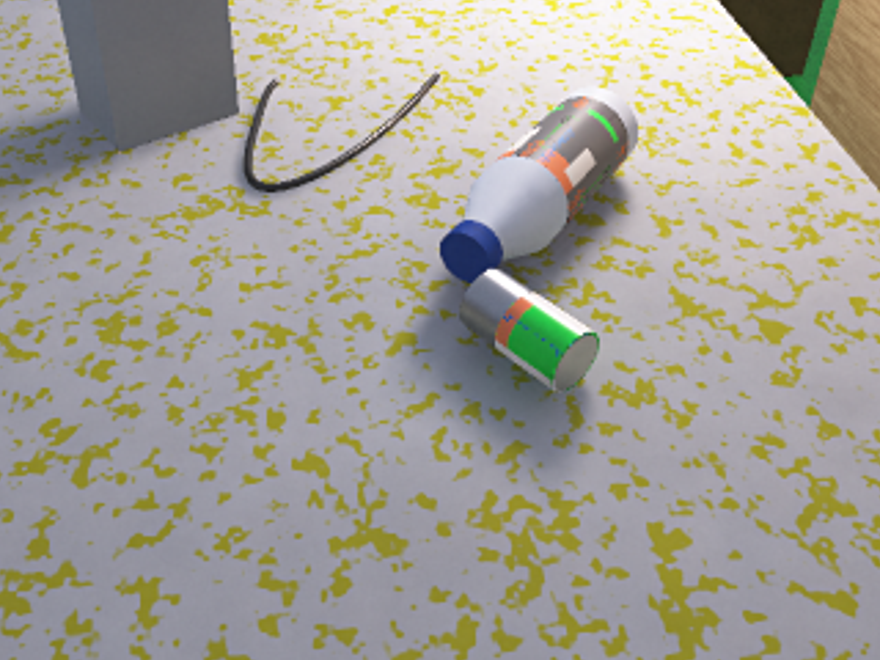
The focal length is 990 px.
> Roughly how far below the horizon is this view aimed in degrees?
42 degrees
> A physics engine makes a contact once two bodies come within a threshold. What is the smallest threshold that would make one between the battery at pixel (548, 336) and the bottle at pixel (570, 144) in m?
0.006 metres
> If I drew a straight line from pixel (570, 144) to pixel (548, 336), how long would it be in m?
0.140 metres
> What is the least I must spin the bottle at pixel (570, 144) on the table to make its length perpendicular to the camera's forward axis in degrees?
58 degrees
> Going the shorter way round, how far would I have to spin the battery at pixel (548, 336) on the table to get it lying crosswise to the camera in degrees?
47 degrees
